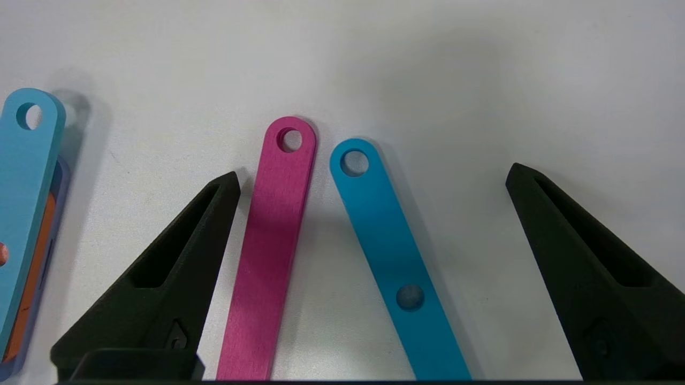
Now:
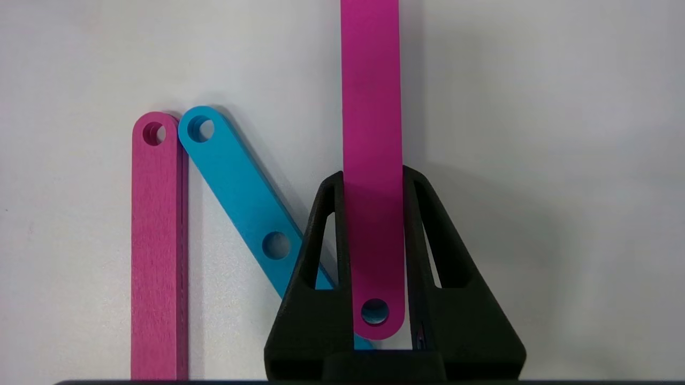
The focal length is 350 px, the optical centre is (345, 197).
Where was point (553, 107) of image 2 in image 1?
out of view
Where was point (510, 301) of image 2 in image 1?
out of view
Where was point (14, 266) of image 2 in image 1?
[115, 233]
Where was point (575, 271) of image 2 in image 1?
out of view
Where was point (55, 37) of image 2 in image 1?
[222, 16]
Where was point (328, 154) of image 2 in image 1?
[465, 220]
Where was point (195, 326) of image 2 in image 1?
[285, 345]
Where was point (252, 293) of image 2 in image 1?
[352, 330]
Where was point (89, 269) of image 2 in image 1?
hidden
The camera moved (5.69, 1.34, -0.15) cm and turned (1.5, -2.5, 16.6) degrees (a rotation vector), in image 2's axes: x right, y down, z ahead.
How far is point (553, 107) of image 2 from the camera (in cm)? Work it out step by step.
In image 1: out of view, so can't triangulate
Depth by eye ~ 12.2 cm
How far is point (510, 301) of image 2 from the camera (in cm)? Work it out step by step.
In image 1: out of view, so can't triangulate
Depth by eye ~ 12.1 cm
